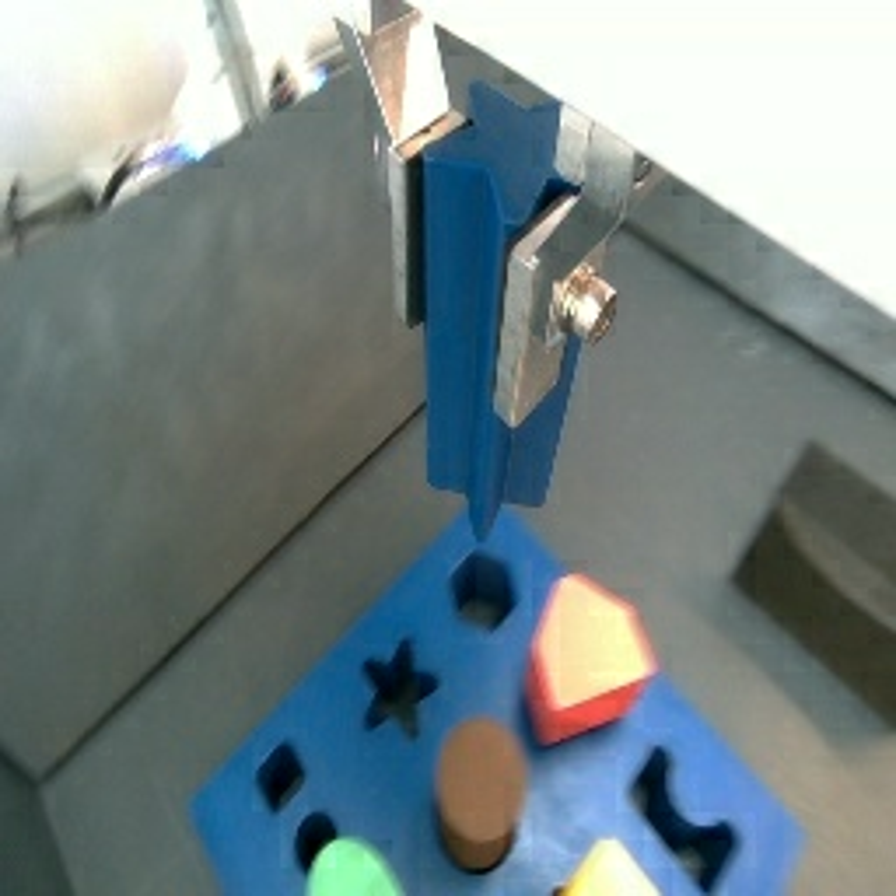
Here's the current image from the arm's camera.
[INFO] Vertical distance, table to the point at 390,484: 0 centimeters
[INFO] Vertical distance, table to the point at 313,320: 8 centimeters
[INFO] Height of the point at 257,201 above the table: 13 centimeters
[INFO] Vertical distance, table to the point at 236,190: 14 centimeters
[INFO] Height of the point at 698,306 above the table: 0 centimeters
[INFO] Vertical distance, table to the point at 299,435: 4 centimeters
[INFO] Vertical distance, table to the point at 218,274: 12 centimeters
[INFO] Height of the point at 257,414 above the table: 6 centimeters
